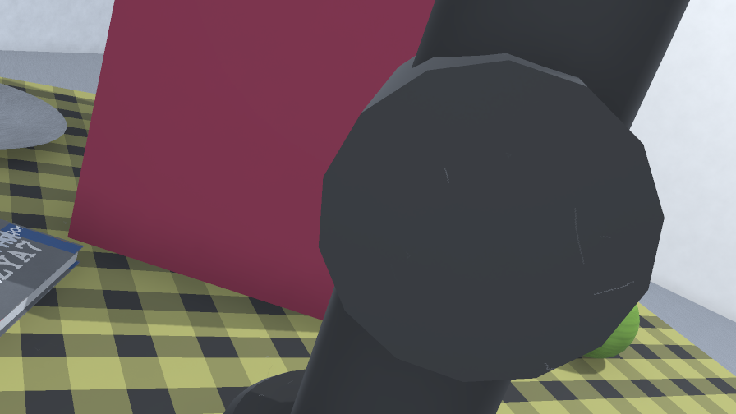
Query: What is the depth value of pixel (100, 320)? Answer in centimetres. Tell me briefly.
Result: 39.4cm from the camera.
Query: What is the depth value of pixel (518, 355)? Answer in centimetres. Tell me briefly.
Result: 22.3cm from the camera.
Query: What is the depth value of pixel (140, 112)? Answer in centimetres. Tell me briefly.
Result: 43.4cm from the camera.
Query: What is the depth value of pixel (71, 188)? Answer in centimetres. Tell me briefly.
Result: 52.9cm from the camera.
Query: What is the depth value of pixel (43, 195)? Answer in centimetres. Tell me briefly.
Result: 50.4cm from the camera.
